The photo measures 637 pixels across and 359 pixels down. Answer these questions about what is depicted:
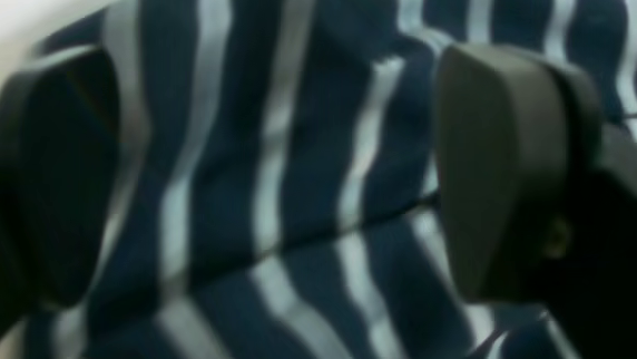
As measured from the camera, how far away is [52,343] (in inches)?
6.41

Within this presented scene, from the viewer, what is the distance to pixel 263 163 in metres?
0.15

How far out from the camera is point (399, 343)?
0.17 m

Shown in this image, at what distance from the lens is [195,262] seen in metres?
0.15

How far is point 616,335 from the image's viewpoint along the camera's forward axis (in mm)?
81

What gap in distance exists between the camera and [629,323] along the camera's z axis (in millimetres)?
78

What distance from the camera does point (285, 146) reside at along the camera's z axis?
154 millimetres

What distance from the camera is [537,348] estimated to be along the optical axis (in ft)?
0.69
